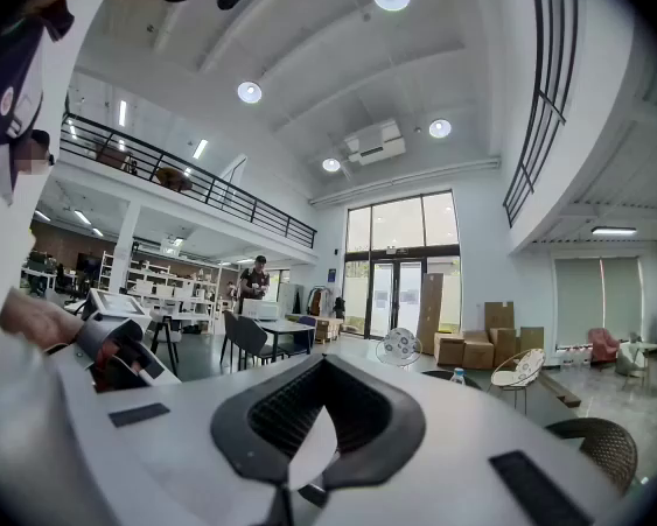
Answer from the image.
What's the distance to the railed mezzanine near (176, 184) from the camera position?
308 cm
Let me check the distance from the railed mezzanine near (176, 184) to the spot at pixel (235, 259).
333 cm
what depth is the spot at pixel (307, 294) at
568 cm
